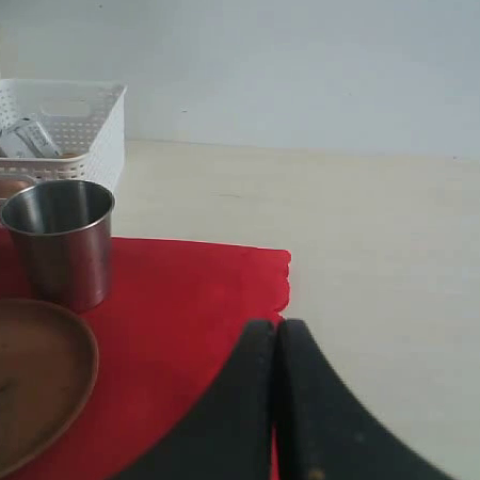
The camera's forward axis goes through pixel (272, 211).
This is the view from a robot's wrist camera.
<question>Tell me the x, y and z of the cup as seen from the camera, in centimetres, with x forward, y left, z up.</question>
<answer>(40.9, 16.7, -0.8)</answer>
